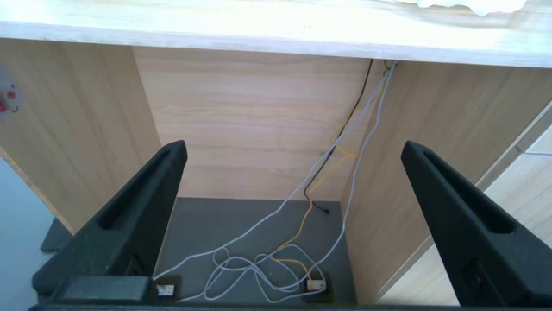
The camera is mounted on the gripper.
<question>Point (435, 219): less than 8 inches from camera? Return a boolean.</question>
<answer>True</answer>
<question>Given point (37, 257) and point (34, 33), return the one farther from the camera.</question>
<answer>Point (37, 257).</answer>
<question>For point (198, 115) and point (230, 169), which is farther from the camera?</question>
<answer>Point (230, 169).</answer>
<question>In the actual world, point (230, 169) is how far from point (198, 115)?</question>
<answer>~11.0 inches.</answer>
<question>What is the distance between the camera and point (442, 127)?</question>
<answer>~23.6 inches.</answer>
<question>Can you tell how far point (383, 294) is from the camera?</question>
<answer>~33.4 inches.</answer>
